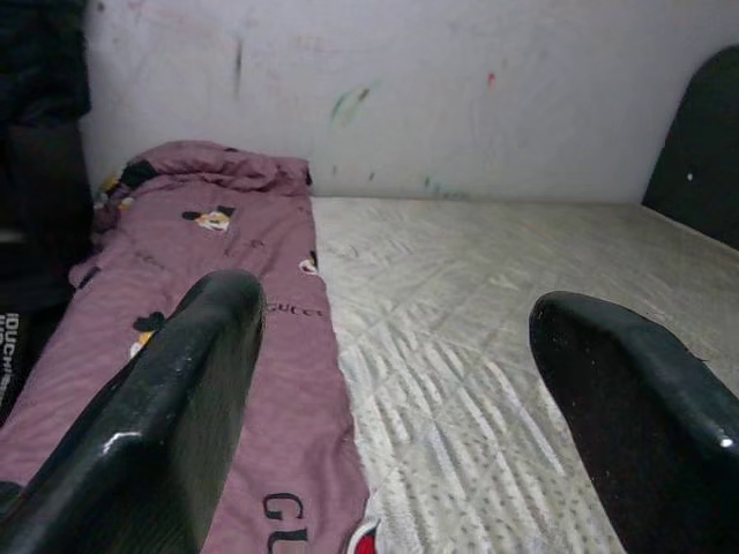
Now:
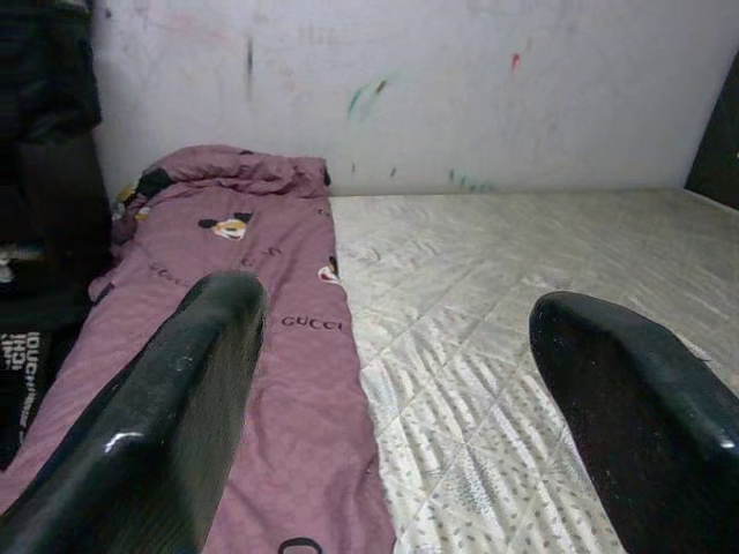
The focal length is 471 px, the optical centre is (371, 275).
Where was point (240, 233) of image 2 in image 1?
[224, 226]
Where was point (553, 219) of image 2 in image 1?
[521, 227]
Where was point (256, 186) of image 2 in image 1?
[240, 182]
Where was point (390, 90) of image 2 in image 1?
[373, 98]
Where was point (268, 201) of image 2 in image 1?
[250, 197]
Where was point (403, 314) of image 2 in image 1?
[378, 305]
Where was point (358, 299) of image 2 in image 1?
[336, 291]
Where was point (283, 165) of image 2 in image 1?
[267, 164]
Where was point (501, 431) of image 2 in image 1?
[466, 409]
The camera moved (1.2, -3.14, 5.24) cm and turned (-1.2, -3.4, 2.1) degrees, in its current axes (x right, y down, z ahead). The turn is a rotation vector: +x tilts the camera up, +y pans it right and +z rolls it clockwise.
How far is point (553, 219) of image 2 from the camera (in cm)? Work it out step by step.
Same point in image 1: (521, 227)
Lens distortion: small
With the camera's turn undone = (521, 227) rotated by (1.2, 3.4, -2.1) degrees = (551, 210)
Parallax in y = 210 − 219 = -9 px, too small to triangulate
Depth by eye ≈ 128.4 cm
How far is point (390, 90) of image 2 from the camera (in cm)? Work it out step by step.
Same point in image 1: (373, 98)
Lens distortion: small
With the camera's turn undone = (373, 98) rotated by (1.2, 3.4, -2.1) degrees = (394, 86)
Parallax in x = 394 − 390 = 4 px, too small to triangulate
Depth by eye ≈ 127.8 cm
